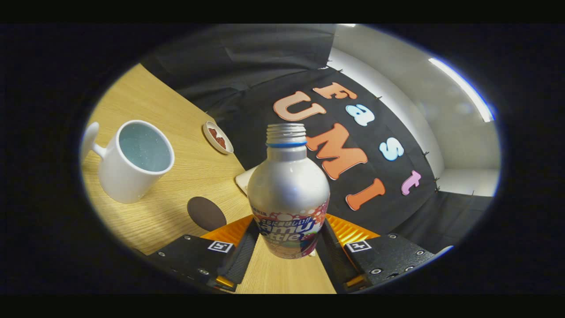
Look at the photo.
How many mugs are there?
There is one mug.
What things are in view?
Bottle, mug, round coaster, table, colourful letters, black cloth, gripper fingers.
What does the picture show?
A fisheye view of a gripper at a silver bottle, with a white mug on a wooden table and colourful letters on a black backdrop.
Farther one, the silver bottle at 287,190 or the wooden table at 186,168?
The wooden table is further away.
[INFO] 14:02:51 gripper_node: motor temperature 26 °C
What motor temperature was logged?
The logged motor temperature was 26 °C.
